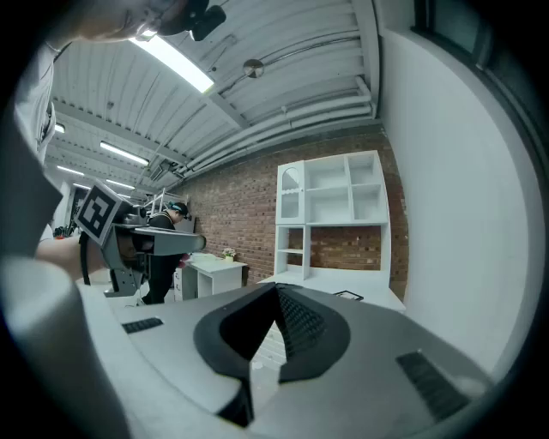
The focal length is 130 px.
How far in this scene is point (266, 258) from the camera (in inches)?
64.33

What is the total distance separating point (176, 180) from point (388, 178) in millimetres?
4767

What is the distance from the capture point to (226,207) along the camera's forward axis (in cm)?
213.9

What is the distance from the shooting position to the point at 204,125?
72.55 inches

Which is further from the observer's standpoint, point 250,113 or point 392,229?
point 250,113

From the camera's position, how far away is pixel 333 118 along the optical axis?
129.4 cm

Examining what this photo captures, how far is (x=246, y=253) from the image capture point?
1796 millimetres

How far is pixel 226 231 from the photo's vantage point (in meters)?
2.059

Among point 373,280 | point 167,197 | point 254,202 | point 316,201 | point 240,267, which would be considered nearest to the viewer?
point 373,280

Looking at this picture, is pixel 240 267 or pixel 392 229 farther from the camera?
pixel 240 267

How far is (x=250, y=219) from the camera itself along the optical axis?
73.22 inches

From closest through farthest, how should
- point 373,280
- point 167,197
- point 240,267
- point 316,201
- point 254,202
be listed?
point 373,280 < point 316,201 < point 240,267 < point 254,202 < point 167,197

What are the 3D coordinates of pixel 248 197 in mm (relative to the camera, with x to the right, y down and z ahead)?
(-410, -308, 1943)

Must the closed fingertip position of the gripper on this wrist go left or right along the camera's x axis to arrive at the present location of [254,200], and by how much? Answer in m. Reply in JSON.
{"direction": "left", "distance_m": 0.299}

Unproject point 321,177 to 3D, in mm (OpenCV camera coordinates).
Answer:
(513, -443, 1357)

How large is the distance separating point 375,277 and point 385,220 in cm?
54.2

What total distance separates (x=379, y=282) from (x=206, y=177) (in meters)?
3.367

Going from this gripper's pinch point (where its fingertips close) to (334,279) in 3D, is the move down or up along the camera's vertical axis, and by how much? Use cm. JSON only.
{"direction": "down", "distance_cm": 51.7}

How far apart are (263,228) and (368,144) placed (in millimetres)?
1705

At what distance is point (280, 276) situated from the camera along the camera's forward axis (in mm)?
1163

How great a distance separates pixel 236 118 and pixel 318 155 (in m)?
1.358

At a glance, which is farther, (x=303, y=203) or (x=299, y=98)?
(x=299, y=98)

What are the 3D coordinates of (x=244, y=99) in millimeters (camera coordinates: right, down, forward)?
(-439, -1683, 1422)

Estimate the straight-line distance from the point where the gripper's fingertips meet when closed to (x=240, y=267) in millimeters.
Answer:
1686

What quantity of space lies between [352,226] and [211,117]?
2592mm

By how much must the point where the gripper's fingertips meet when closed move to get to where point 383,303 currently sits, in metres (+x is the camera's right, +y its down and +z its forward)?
(0.642, 0.447, 0.431)

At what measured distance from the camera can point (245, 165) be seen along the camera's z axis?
6.909 feet
